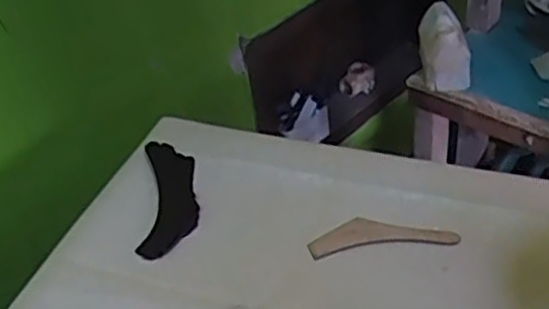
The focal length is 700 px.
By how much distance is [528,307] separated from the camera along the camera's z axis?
641 mm

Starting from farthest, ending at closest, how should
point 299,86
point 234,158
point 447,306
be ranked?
point 299,86 → point 234,158 → point 447,306

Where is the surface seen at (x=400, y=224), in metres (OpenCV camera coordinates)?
(0.133, 0.074, 0.737)

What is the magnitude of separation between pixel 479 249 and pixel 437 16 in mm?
500

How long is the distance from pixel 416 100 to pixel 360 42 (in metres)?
0.577

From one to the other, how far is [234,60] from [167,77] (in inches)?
7.23

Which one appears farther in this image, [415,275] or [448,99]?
[448,99]

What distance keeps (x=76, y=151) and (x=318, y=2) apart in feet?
1.855

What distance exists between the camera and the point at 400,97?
5.817ft

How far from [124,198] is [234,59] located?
1.822 ft

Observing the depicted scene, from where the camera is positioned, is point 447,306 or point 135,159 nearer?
point 447,306

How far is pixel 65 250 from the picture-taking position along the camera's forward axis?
0.762 meters

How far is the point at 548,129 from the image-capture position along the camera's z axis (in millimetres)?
1006

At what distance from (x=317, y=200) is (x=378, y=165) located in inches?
3.14

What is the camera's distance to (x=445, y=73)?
3.555ft

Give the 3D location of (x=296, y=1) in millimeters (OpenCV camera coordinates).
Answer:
(43, -303, 1383)

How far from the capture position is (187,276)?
2.385 ft

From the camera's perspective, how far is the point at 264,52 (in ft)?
4.530

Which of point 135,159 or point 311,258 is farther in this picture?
point 135,159

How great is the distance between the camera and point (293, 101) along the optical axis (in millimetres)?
1553

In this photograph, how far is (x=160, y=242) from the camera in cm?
76.4

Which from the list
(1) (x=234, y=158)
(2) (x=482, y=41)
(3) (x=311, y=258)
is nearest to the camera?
(3) (x=311, y=258)

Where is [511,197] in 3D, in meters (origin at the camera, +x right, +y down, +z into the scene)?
(0.254, 0.046, 0.748)
